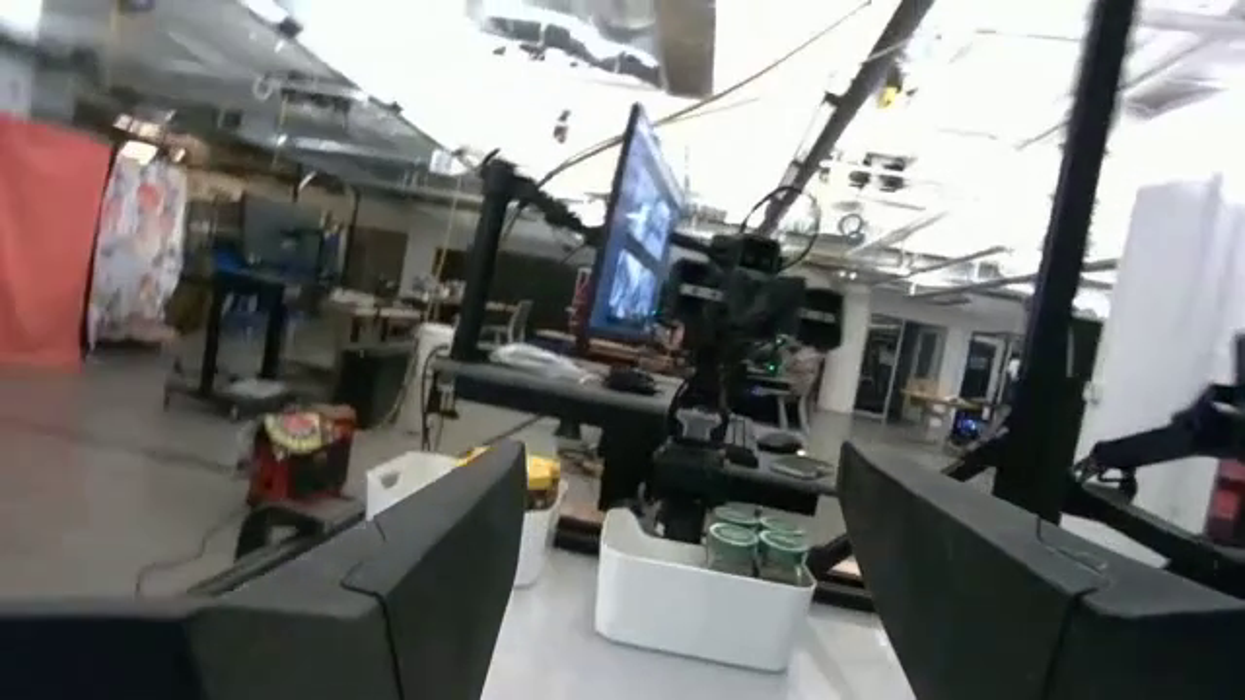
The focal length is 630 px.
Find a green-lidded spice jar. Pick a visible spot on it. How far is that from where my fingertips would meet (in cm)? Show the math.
Where the fingertips would meet: at (686, 466), depth ~ 11.0 cm
Green-lidded spice jar: at (732, 541), depth ~ 55.9 cm
Ahead = object depth - fingertip depth = 55.9 - 11.0 = 44.9 cm
Right of the fingertips ~ 8.2 cm
Down from the fingertips ~ 14.6 cm
Distance = sqrt(ahead**2 + right**2 + down**2) = sqrt(44.9**2 + 8.2**2 + 14.6**2) = 47.9 cm
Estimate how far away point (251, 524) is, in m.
0.623
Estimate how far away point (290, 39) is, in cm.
464.2
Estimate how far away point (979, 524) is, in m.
0.073
